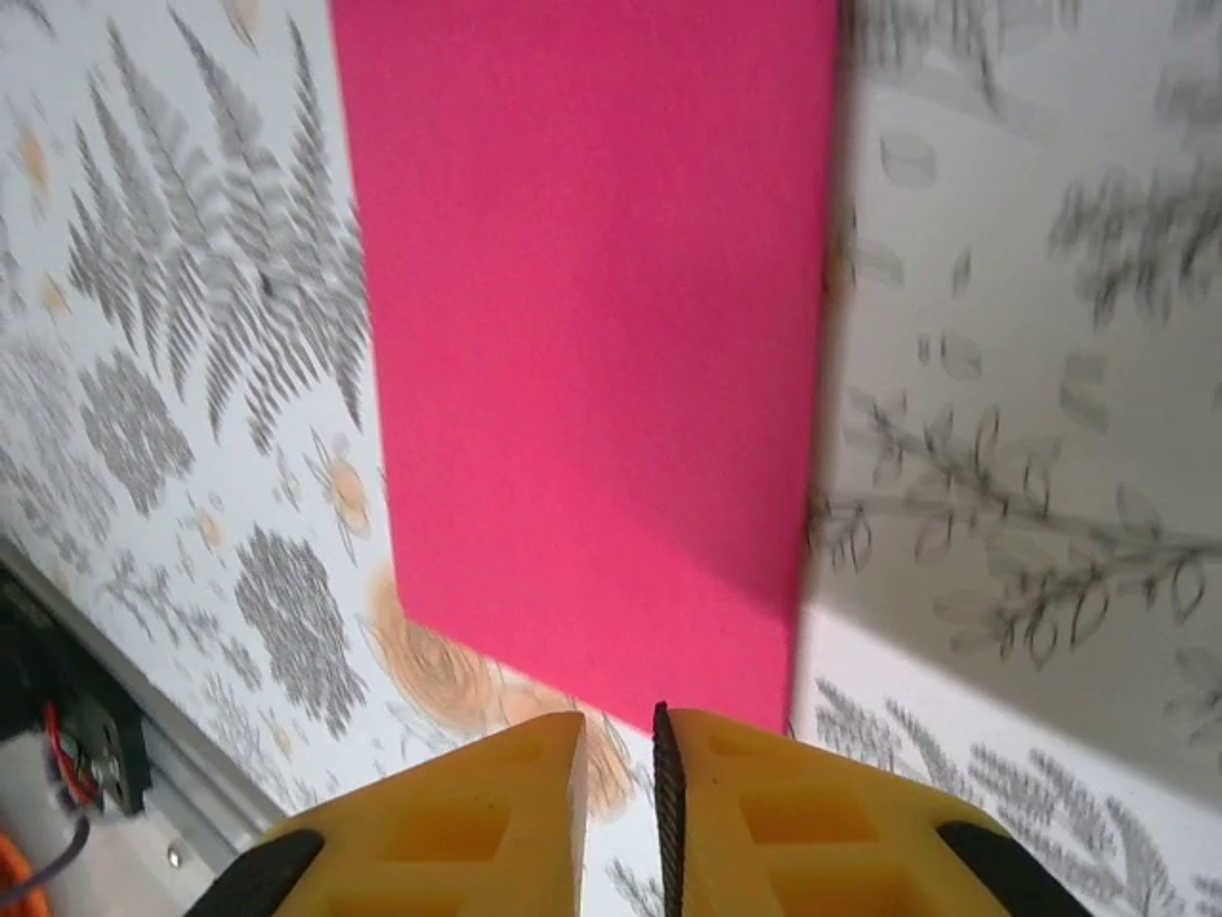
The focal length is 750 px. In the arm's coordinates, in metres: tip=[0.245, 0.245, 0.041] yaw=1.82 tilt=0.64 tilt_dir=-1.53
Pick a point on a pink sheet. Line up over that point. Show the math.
Pink sheet: pixel (592, 176)
Spot straight below the gripper: (736, 636)
Error right in the picture ≈ -0.026 m
Error up in the picture ≈ 0.069 m
Picture right, in the arm's axes = (cos(yaw), sin(yaw)) = (cos(1.82), sin(1.82)) = (-0.247, 0.969)
Picture up, in the arm's axes = (-sin(yaw), cos(yaw)) = (-0.969, -0.247)
Move = error right × picture right + error up × picture up = -0.026 × (-0.247, 0.969) + 0.069 × (-0.969, -0.247) = (-0.060, -0.042) m
Goal = tip + move = (0.245, 0.245) + (-0.060, -0.042) = (0.185, 0.203) m
Length of the move = √((-0.060)² + (-0.042)²) = 0.073 m
Lined up already (within 0.02 m)? 0.073 ≥ 0.02, so no
